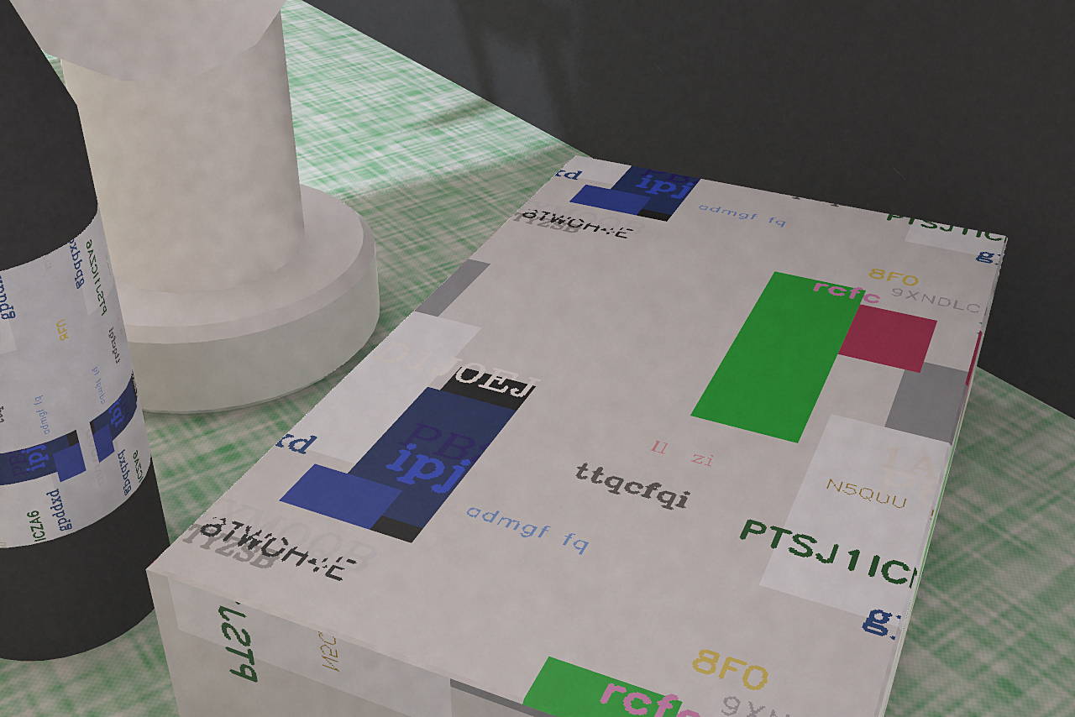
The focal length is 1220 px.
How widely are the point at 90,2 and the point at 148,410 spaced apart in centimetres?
13.8

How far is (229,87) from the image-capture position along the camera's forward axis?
15.17 inches

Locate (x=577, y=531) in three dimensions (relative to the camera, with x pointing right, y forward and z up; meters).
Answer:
(0.009, 0.274, -0.039)

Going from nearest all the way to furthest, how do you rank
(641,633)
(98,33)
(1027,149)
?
(641,633)
(98,33)
(1027,149)

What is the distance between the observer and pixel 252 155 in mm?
401

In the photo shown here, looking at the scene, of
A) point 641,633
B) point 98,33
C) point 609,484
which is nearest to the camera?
point 641,633

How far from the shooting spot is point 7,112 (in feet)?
0.839

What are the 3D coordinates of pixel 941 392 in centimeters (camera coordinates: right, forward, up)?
(10.6, 32.0, -0.9)

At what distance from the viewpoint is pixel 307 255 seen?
438 mm

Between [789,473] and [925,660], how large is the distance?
0.077 m

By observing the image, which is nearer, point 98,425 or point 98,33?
point 98,425

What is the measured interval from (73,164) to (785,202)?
235 mm

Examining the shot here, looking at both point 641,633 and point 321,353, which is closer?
point 641,633

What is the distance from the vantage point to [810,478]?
0.951 feet

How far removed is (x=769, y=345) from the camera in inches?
13.34

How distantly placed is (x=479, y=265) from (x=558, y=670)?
6.49 inches

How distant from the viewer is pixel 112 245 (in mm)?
416

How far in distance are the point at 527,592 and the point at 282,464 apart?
0.073 metres

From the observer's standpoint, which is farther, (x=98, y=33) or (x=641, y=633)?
(x=98, y=33)

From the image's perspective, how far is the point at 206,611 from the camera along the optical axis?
26.2cm

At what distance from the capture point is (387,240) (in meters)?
0.523

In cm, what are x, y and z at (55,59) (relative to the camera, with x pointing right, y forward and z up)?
(-28.0, 70.7, 17.4)

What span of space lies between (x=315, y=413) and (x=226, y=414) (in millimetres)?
117
